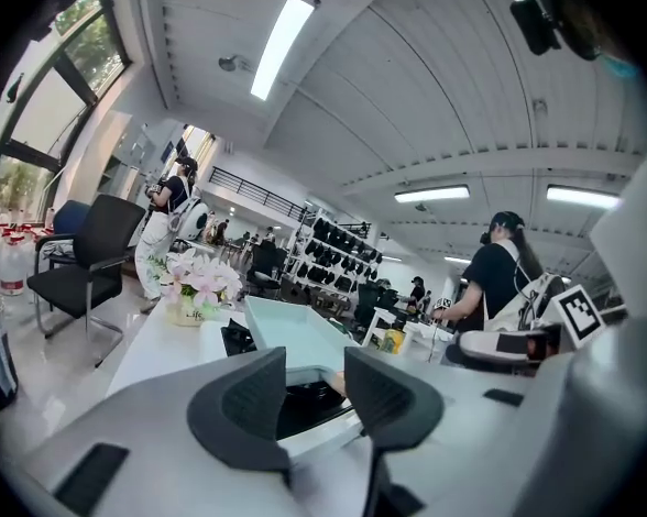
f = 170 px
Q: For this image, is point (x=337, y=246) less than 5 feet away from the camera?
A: No.
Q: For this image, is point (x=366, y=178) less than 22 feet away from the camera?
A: Yes.
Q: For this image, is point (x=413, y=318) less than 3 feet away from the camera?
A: No.
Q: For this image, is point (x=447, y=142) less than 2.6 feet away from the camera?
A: No.
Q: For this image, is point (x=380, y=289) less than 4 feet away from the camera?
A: No.
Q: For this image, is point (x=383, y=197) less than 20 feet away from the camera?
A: Yes.
